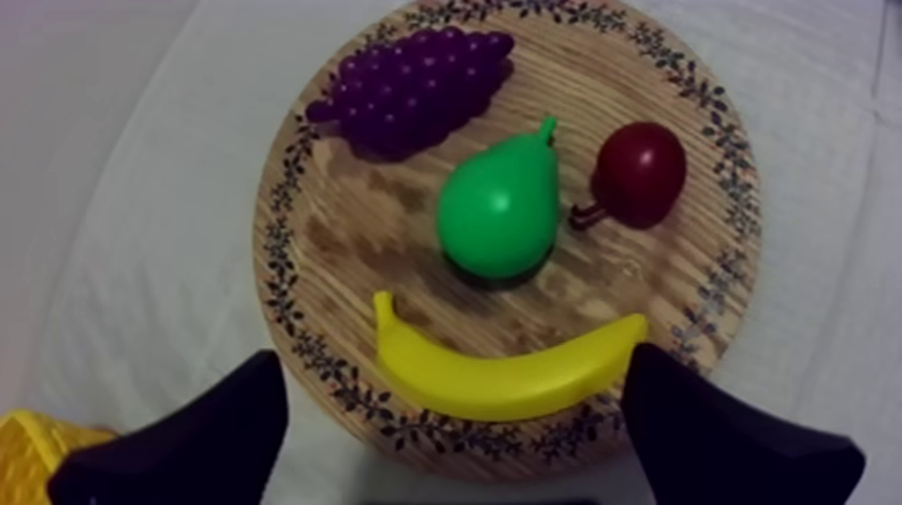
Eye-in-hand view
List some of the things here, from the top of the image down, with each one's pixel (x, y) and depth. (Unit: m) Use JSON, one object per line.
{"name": "purple toy grapes", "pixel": [397, 100], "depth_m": 0.302}
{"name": "dark red toy cherry", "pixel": [639, 175], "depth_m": 0.256}
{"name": "green toy pear", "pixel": [497, 218], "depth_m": 0.255}
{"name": "round wooden board", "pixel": [332, 228], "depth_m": 0.343}
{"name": "yellow toy banana", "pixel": [436, 378], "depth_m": 0.263}

